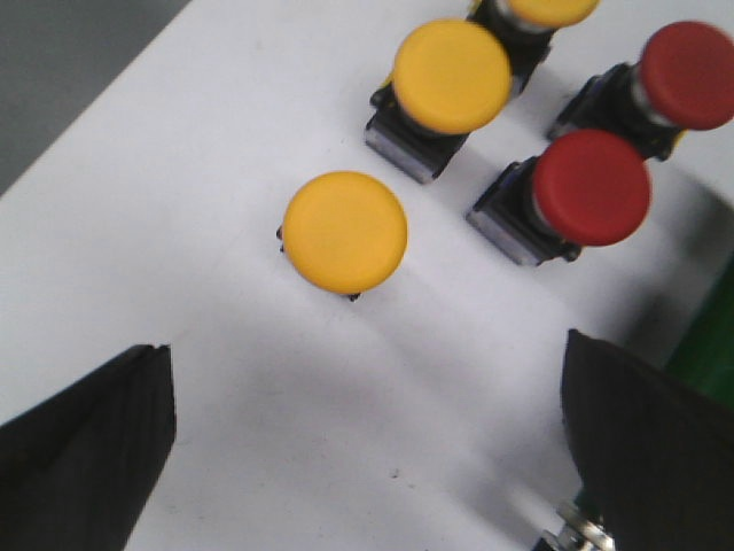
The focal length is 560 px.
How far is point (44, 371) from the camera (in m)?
0.229
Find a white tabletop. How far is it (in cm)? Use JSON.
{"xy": [173, 207], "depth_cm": 24.3}
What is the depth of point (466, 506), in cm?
23.9
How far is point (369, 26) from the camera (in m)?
0.262
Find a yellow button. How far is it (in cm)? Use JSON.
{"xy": [345, 230], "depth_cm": 17.3}
